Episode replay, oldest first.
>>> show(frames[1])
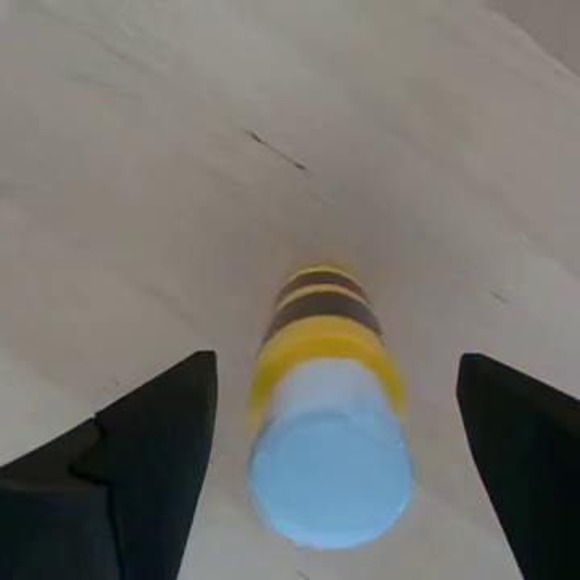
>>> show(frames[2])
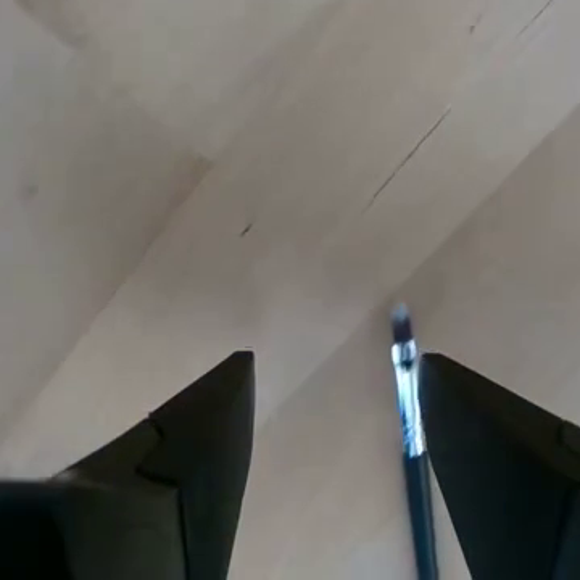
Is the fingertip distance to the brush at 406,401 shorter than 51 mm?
yes

